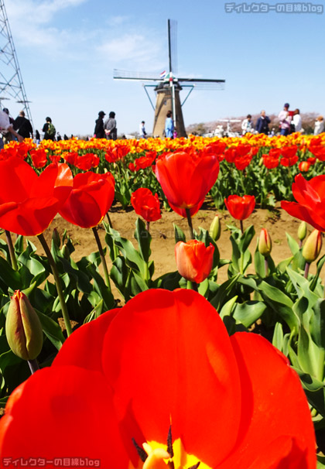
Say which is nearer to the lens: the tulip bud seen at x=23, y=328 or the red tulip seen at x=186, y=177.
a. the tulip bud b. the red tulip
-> a
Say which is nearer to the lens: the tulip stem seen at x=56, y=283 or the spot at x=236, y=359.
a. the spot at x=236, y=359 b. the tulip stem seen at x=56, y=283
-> a
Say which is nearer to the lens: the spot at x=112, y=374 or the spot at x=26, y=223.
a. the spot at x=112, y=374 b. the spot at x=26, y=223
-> a
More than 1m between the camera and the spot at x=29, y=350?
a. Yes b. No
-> b
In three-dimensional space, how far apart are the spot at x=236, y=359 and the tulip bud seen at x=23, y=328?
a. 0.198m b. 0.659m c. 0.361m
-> a
